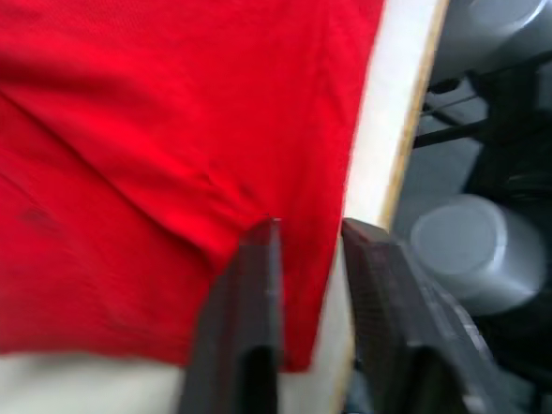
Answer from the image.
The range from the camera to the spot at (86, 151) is 9.8 cm.
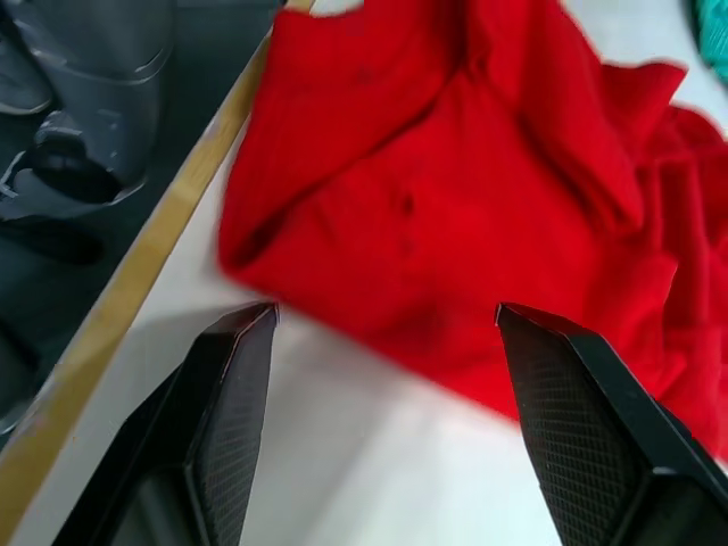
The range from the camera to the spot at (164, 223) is 10.1 cm.
